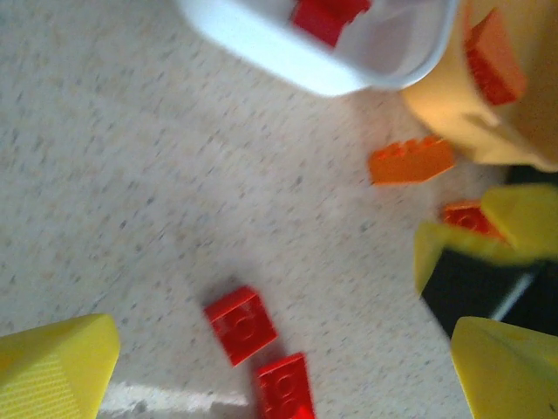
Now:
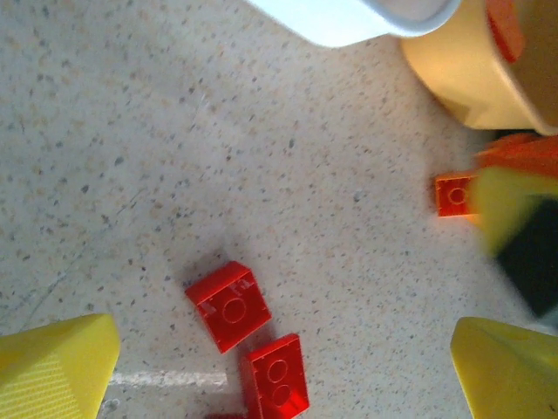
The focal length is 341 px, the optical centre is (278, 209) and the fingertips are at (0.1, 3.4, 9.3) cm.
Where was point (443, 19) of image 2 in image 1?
[425, 71]
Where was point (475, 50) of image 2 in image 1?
[463, 95]
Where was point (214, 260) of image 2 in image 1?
[229, 284]
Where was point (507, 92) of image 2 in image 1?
[498, 131]
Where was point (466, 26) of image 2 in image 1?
[454, 75]
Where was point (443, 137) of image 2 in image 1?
[452, 171]
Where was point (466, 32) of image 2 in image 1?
[454, 80]
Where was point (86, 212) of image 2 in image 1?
[124, 243]
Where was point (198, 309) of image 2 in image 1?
[213, 326]
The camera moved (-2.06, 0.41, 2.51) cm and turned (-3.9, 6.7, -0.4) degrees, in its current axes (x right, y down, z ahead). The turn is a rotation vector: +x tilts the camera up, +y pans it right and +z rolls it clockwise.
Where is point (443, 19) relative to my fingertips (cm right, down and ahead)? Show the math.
Match in image 1: (425, 71)
Lens distortion: small
Corrected for the turn = (425, 71) rotated by (3.9, -6.7, 0.4) degrees = (384, 51)
Shift in x = 384 - 443 = -59 px
Pixels from centre = 384 - 278 = 106 px
Depth = (focal length * move right - pixels from centre * move ahead) / shift = (341 * (-2.06) - 106 * 2.51) / (-59) = (-702.46 - 266.06) / (-59) = -968.52 / (-59) = 16.4 cm
Right of the camera = (x - centre x) * depth / focal length = (443 - 278) * 16.4 / 341 = 7.9 cm
Down from the camera = (y - centre y) * depth / focal length = (19 - 209) * 16.4 / 341 = -9.1 cm
From the fingertips = (right, down, depth) - fingertips = (7.9, -9.1, 16.4) - (0.1, 3.4, 9.3) = (7.8, -12.5, 7.1) cm
Between the fingers? no
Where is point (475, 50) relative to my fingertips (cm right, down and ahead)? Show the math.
Match in image 1: (463, 95)
Lens distortion: small
Corrected for the turn = (463, 95) rotated by (3.9, -6.7, 0.4) degrees = (419, 77)
Shift in x = 419 - 475 = -56 px
Pixels from centre = 419 - 278 = 141 px
Depth = (focal length * move right - pixels from centre * move ahead) / shift = (341 * (-2.06) - 141 * 2.51) / (-56) = (-702.46 - 353.91) / (-56) = -1056.37 / (-56) = 18.9 cm
Right of the camera ~ 11.1 cm
Down from the camera ~ -8.9 cm
From the fingertips = (right, down, depth) - fingertips = (11.1, -8.9, 18.9) - (0.1, 3.4, 9.3) = (11.0, -12.3, 9.6) cm
Between the fingers? no
